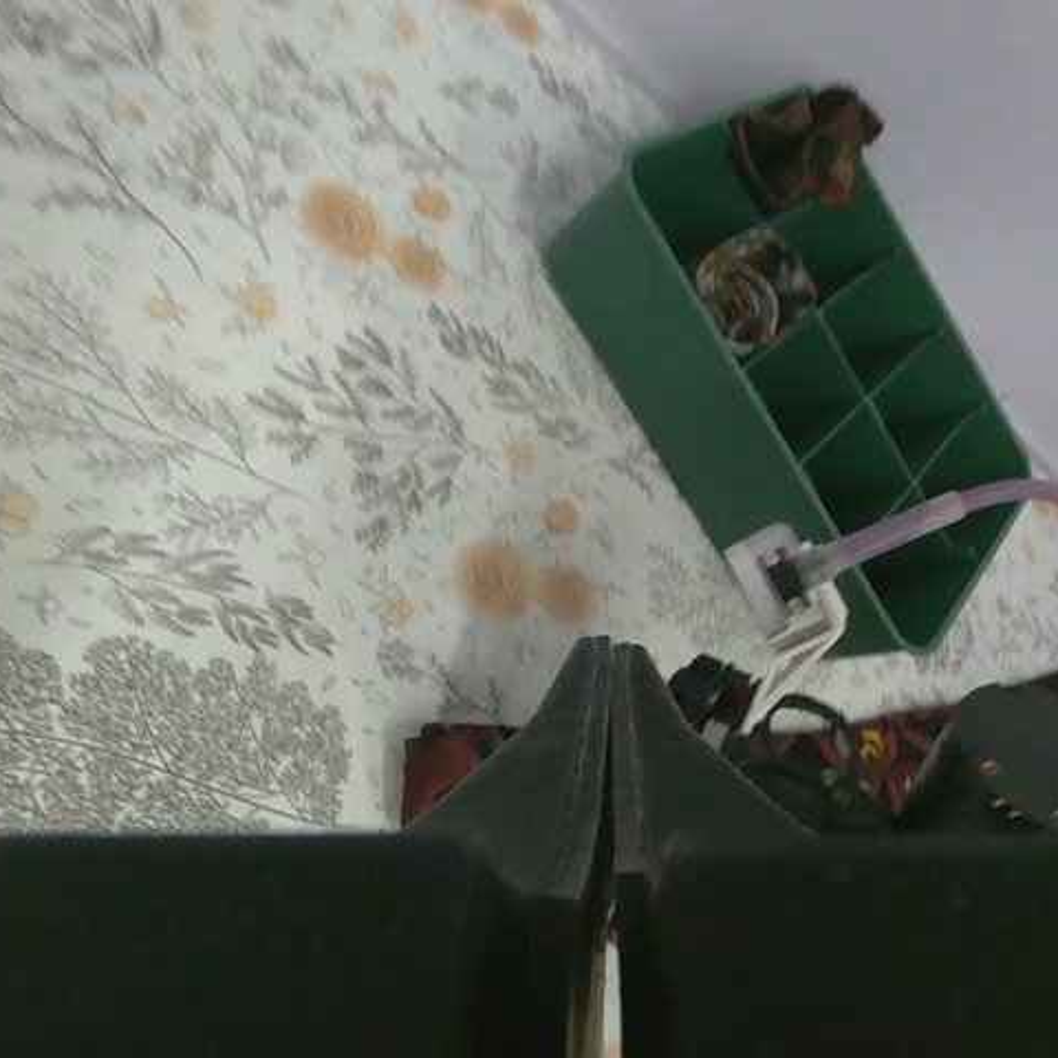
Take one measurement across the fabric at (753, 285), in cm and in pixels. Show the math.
True span: about 6.0 cm
Edge pixels: (725, 243), (784, 331)
Span in pixels = sqrt((784 - 725)^2 + (331 - 243)^2) = 106 px
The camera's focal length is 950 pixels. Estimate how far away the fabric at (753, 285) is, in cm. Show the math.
Distance = focal length * true span / span in pixels = 950 * 6.0 / 106 = 53.8 cm
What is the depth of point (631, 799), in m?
0.086
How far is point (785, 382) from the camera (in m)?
0.585
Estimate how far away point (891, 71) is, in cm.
60.0
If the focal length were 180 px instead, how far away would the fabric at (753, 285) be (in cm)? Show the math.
Distance = focal length * true span / span in pixels = 180 * 6.0 / 106 = 10.2 cm
